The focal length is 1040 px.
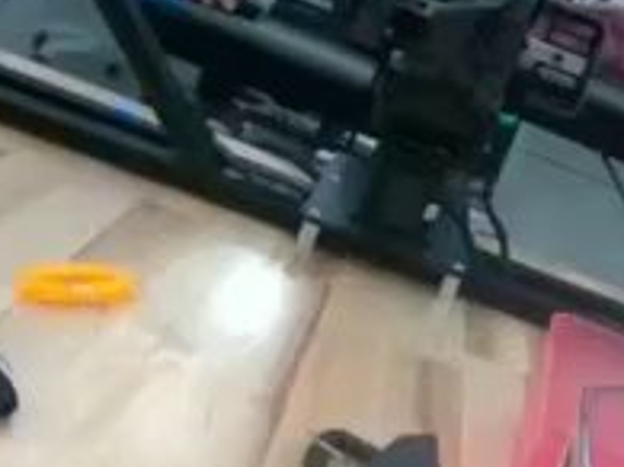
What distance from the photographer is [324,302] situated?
0.660 meters

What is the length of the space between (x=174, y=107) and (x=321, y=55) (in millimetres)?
373

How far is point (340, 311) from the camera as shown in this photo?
651mm

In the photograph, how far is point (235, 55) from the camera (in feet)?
3.657

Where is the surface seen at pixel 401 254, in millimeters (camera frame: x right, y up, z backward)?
(65, -15, -737)

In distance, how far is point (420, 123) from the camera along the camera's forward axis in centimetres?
73.1

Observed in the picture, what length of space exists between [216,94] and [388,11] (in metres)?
0.607

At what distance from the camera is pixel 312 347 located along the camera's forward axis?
1.944ft

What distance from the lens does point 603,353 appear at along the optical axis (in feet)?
1.894

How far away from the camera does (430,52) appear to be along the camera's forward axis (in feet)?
1.773

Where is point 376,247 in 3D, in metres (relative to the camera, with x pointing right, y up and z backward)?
(0.048, -0.011, -0.741)

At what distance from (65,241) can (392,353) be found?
194 mm

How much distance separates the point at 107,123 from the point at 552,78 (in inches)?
14.11

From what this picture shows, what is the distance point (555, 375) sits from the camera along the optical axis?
0.578 metres

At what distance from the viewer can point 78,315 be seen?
1.788 feet

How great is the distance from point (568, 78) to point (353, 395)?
0.211 metres

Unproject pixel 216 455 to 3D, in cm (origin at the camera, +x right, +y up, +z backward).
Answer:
(-3.9, -9.6, -45.9)
